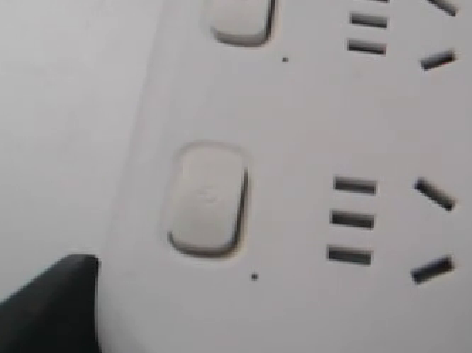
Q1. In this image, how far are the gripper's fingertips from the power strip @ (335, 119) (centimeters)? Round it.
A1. Around 4 centimeters to the power strip @ (335, 119).

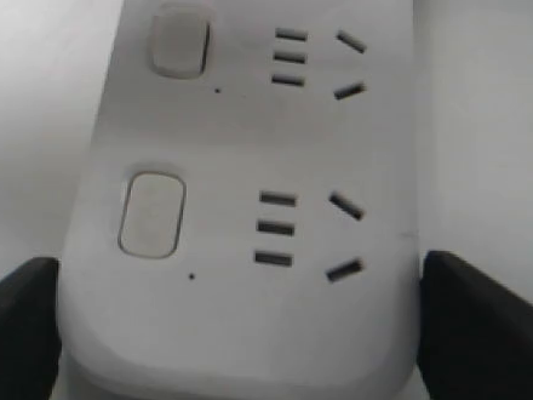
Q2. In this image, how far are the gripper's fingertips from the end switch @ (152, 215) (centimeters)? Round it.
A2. Around 3 centimeters to the end switch @ (152, 215).

